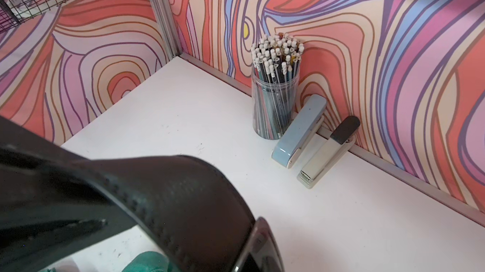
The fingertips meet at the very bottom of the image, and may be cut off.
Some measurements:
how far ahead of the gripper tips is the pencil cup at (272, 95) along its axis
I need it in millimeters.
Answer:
353 millimeters from the fingertips.
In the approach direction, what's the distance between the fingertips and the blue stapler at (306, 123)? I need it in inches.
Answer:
Roughly 14.5 inches ahead of the tips.
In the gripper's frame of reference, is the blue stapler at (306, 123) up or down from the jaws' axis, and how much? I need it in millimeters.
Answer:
Shift 107 millimeters down.
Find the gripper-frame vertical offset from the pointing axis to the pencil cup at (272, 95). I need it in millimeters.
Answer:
The gripper should go 48 millimeters down.
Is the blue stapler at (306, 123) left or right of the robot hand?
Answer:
That's right.
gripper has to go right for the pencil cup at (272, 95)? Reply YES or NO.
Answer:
YES
